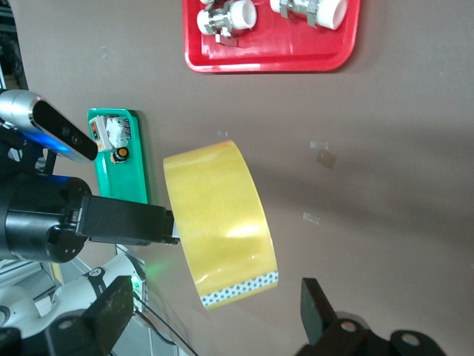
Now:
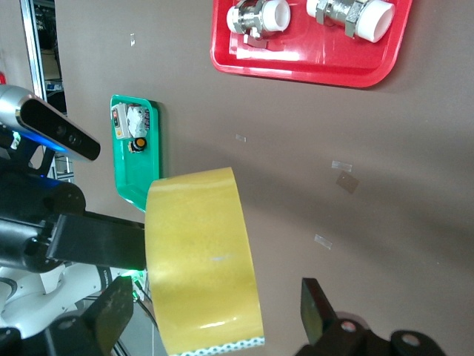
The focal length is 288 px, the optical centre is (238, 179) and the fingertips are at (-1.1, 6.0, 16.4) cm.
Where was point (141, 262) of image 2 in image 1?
[160, 234]
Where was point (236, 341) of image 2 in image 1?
[255, 278]
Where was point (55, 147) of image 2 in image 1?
[60, 147]
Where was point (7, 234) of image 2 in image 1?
[30, 225]
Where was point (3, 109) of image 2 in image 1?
[16, 111]
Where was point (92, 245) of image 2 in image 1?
[115, 221]
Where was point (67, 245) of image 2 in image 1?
[93, 221]
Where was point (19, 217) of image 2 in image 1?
[40, 209]
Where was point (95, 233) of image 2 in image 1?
[117, 210]
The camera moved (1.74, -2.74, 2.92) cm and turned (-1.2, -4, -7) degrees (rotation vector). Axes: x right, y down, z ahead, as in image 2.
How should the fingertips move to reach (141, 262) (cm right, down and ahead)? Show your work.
Same point in image 1: (160, 234)
Lens distortion: small
Corrected for the turn = (160, 234) rotated by (1.2, 4, 7) degrees = (176, 218)
Shift in y = 218 - 262 = -44 px
Pixels from centre = 218 - 179 = 39 px
Depth = (focal length * move down - pixels from centre * move ahead) / shift = (288 * (-2.74) - 39 * 2.92) / (-44) = (-789.12 - 113.88) / (-44) = -903 / (-44) = 20.5 cm
Right of the camera = (x - centre x) * depth / focal length = (141 - 238) * 20.5 / 288 = -6.9 cm
Down from the camera = (y - centre y) * depth / focal length = (262 - 179) * 20.5 / 288 = 5.9 cm
Offset = (right, down, depth) - fingertips = (-6.9, 5.9, 20.5) - (-1.1, 6.0, 16.4) = (-5.8, -0.1, 4.1) cm
Would closing now pinch that exact spot? no
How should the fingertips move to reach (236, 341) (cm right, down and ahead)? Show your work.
Same point in image 1: (255, 278)
Lens distortion: small
Corrected for the turn = (255, 278) rotated by (1.2, 4, 7) degrees = (263, 274)
Shift in y = 274 - 341 = -67 px
Pixels from centre = 274 - 179 = 95 px
Depth = (focal length * move down - pixels from centre * move ahead) / shift = (288 * (-2.74) - 95 * 2.92) / (-67) = (-789.12 - 277.4) / (-67) = -1066.52 / (-67) = 15.9 cm
Right of the camera = (x - centre x) * depth / focal length = (236 - 238) * 15.9 / 288 = -0.1 cm
Down from the camera = (y - centre y) * depth / focal length = (341 - 179) * 15.9 / 288 = 8.9 cm
Offset = (right, down, depth) - fingertips = (-0.1, 8.9, 15.9) - (-1.1, 6.0, 16.4) = (1.0, 2.9, -0.5) cm
Would closing now pinch that exact spot? no
